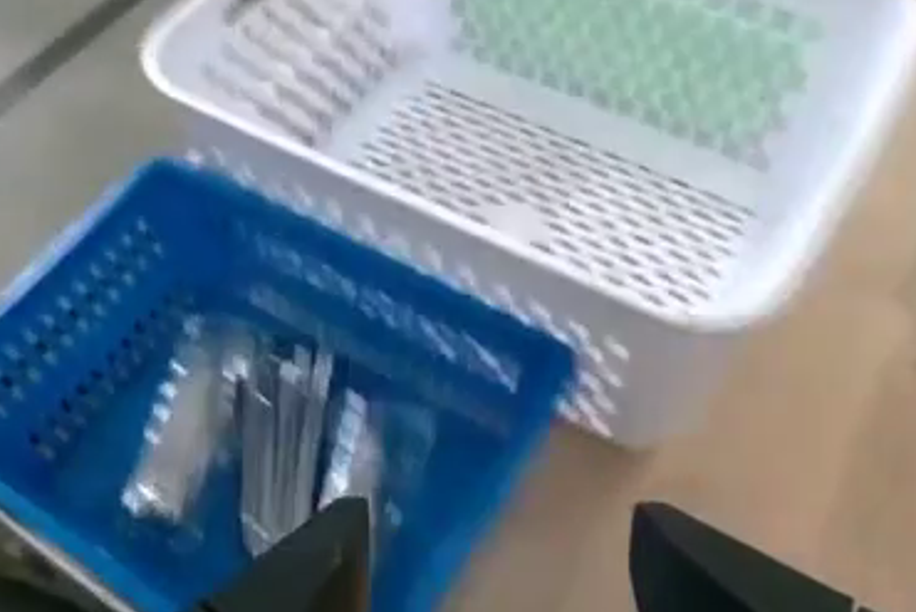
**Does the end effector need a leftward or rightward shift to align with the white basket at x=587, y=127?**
right

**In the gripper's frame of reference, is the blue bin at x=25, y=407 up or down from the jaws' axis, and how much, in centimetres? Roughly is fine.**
down by 3

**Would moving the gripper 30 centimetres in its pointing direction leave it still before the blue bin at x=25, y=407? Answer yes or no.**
No

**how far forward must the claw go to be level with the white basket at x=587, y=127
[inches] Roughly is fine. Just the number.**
10

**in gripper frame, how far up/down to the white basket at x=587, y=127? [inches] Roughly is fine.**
up by 2

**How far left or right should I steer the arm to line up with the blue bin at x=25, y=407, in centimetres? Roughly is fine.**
left by 13

